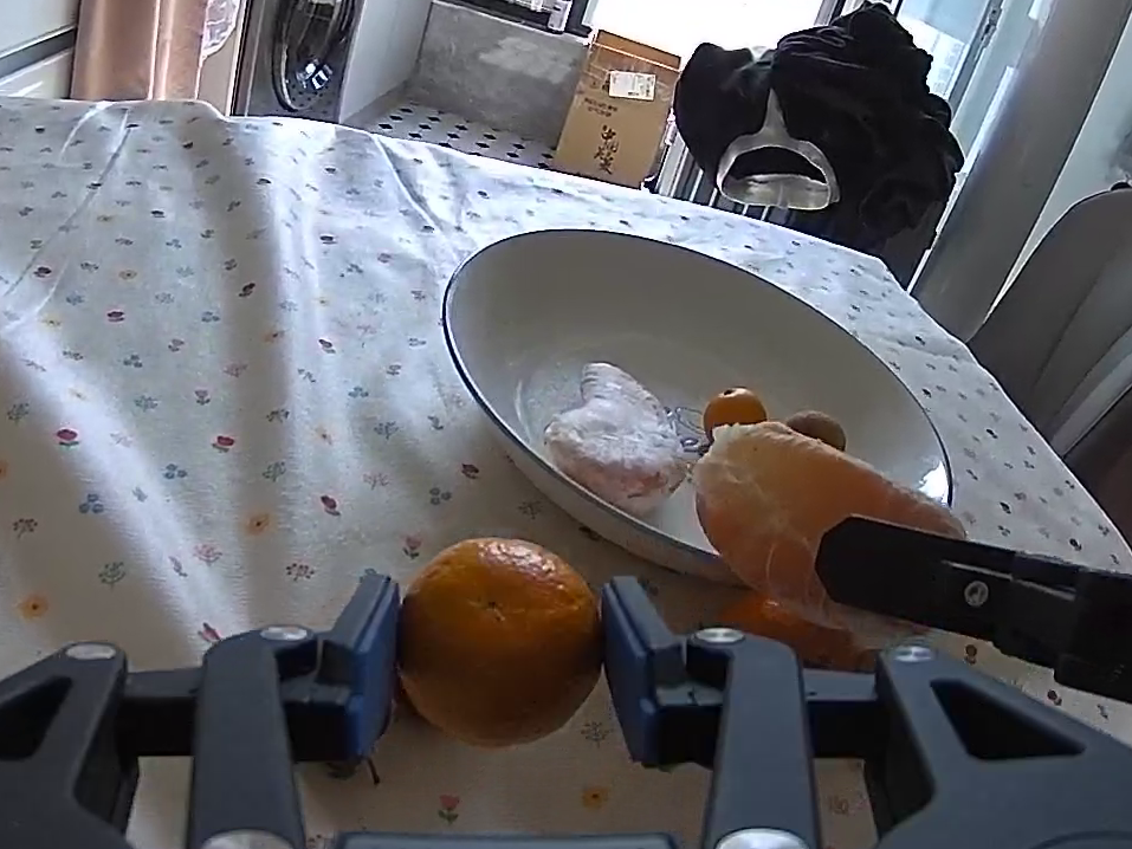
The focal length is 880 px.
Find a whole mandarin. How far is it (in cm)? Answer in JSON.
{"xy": [500, 640], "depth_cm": 13.1}
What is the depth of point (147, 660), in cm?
19.6
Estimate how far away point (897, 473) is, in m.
0.323
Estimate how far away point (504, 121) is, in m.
2.858
